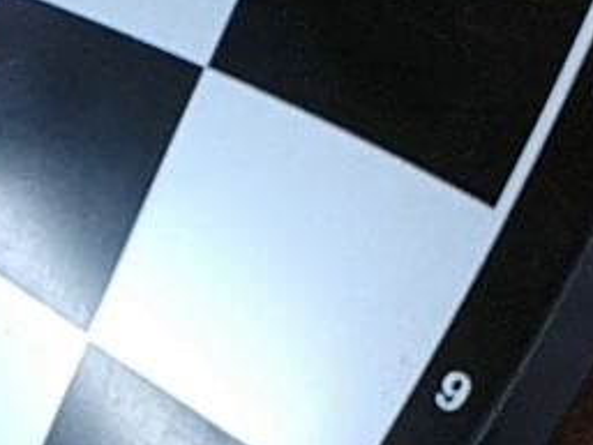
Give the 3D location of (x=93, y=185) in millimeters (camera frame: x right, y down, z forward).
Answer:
(-22, -4, 82)

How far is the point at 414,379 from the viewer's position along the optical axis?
0.234 ft

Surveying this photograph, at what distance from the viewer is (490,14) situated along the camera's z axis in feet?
0.228

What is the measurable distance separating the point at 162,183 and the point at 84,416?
0.027 meters

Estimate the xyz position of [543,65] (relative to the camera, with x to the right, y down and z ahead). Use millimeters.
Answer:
(22, -14, 68)

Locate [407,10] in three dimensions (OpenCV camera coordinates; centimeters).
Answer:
(1.1, -2.0, 7.2)

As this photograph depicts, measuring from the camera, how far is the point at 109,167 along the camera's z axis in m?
0.082

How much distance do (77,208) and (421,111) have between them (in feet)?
0.125

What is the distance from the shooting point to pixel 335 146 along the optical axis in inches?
2.92

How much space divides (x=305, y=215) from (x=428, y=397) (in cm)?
2.1

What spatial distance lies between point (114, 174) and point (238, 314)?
0.066 feet

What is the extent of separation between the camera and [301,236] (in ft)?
0.246

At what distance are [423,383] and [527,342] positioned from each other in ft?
0.034

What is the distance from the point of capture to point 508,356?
6.9 centimetres

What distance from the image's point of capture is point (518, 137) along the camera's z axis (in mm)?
69

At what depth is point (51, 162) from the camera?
0.084 m

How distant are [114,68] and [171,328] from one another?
0.029 meters

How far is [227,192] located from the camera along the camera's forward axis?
78 millimetres
